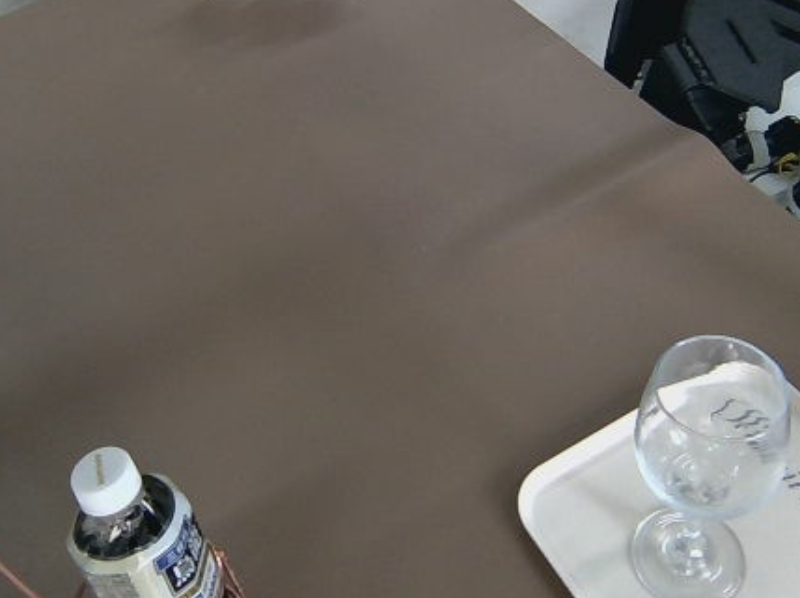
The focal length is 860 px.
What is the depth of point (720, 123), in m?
0.909
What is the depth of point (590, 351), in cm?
69.1
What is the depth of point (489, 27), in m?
1.048
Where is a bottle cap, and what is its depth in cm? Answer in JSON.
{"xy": [107, 479], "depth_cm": 42.1}
